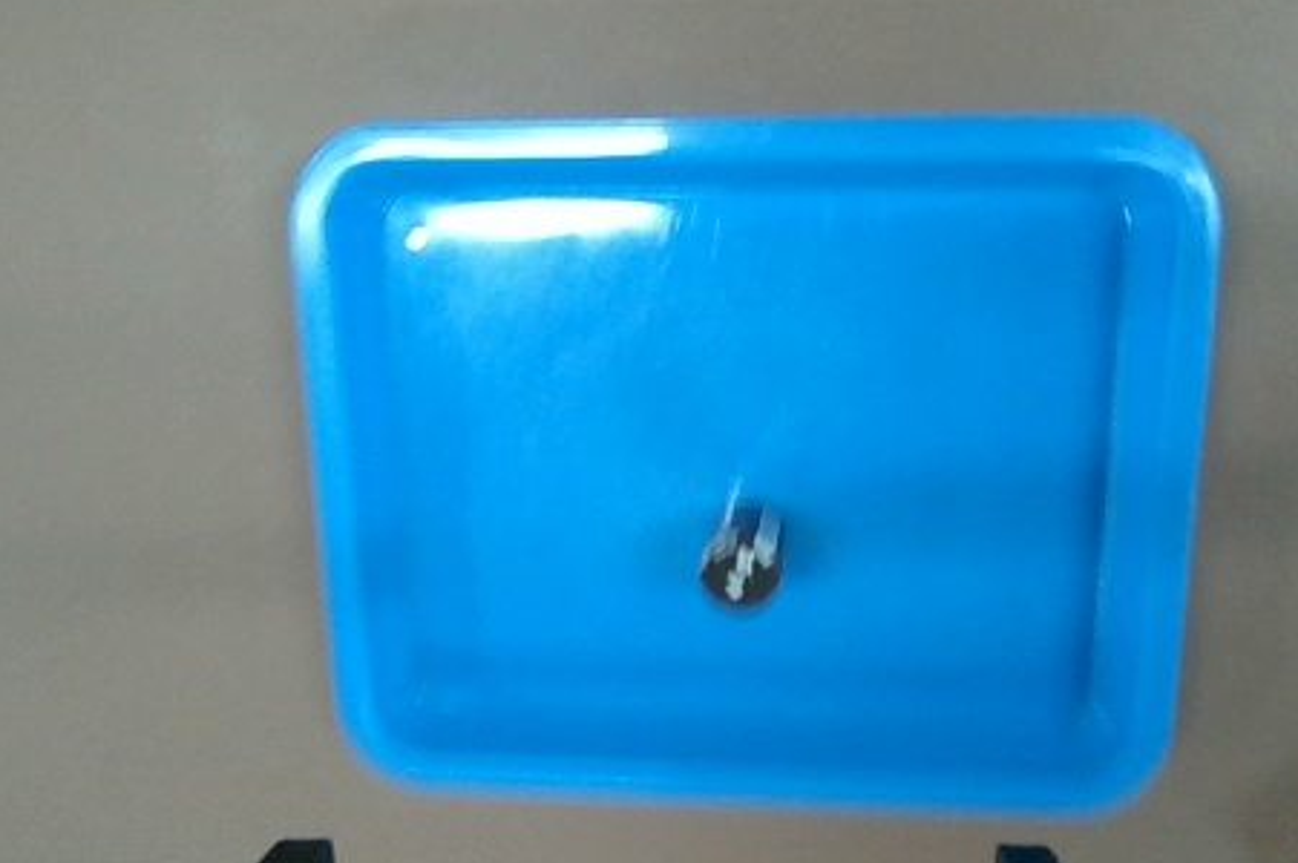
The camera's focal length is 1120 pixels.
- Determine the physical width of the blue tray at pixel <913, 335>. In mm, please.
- 332 millimeters.
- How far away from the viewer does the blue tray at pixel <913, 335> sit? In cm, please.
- 42.6 centimeters.
